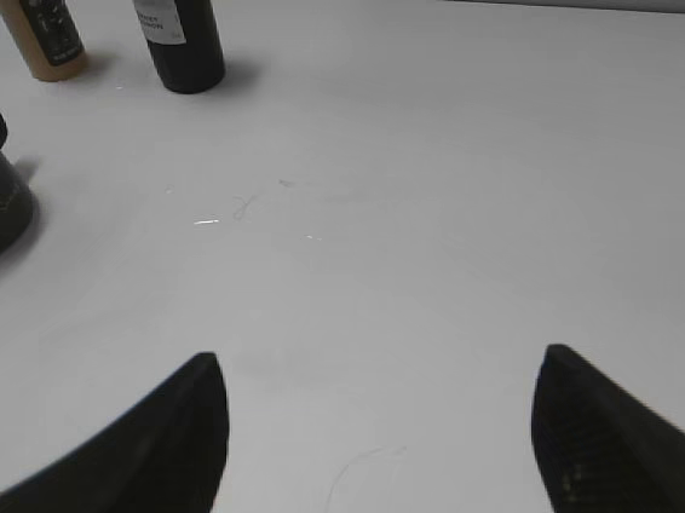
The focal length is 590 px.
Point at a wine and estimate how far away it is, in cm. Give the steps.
Pixel: (183, 49)
Opposite edges: (149, 50), (218, 34)
Size in pixels = √((218 − 149)² + (50 − 34)²) = 71 px
Actual size ≈ 5.9 cm
Distance from the camera = focal length × actual size / size in pixels = 590 × 5.9 / 71 = 49.0 cm
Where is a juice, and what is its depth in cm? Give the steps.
Pixel: (44, 44)
Opposite edges: (17, 47), (74, 23)
Size in pixels = √((74 − 17)² + (47 − 23)²) = 62 px
Actual size ≈ 5.2 cm
Distance from the camera = focal length × actual size / size in pixels = 590 × 5.2 / 62 = 49.5 cm
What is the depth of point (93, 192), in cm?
45.0
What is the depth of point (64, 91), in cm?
53.1
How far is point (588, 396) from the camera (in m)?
0.097
